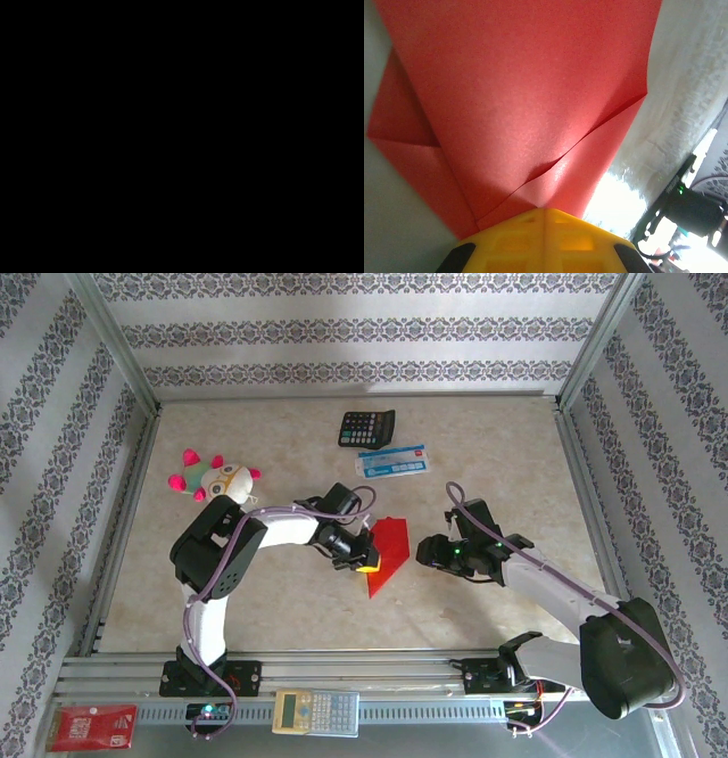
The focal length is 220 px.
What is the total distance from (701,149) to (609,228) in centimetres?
41.1

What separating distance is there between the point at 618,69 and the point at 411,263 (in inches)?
3.73

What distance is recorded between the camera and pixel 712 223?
1.028 feet

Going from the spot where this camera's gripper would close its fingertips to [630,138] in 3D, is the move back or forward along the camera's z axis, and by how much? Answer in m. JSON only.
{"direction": "forward", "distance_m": 0.042}

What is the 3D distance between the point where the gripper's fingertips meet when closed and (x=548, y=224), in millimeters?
19

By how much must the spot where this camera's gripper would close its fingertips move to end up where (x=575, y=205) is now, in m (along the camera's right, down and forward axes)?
(0.016, 0.000, 0.021)

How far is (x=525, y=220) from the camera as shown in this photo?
0.080 meters

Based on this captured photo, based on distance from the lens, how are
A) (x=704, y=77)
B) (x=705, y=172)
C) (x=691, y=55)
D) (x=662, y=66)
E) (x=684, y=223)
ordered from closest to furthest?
(x=662, y=66)
(x=691, y=55)
(x=704, y=77)
(x=684, y=223)
(x=705, y=172)

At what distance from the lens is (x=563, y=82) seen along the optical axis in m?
0.071

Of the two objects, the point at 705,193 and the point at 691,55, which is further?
the point at 705,193

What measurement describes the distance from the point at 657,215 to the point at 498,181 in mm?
351

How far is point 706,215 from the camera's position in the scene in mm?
320

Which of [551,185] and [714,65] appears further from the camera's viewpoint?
[714,65]

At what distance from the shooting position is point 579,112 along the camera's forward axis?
84 millimetres

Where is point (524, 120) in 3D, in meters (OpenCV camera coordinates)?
(-0.005, -0.005, 0.066)

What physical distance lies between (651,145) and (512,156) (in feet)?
0.475

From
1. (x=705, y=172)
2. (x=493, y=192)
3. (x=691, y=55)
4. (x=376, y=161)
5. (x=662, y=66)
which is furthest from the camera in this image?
(x=705, y=172)

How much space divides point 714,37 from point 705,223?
0.264m

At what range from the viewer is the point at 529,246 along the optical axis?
0.063 meters

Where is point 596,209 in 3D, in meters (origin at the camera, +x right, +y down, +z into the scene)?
(0.035, 0.046, 0.144)

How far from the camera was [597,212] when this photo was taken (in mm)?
149

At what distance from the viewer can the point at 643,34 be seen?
9.4cm

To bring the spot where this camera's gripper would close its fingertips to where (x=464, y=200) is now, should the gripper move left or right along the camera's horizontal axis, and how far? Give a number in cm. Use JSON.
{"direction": "left", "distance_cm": 2.2}

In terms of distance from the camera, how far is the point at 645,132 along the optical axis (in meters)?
0.151

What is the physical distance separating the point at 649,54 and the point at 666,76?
0.129 feet

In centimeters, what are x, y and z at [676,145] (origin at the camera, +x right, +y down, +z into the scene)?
(15.6, 0.9, 25.8)

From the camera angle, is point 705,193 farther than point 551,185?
Yes
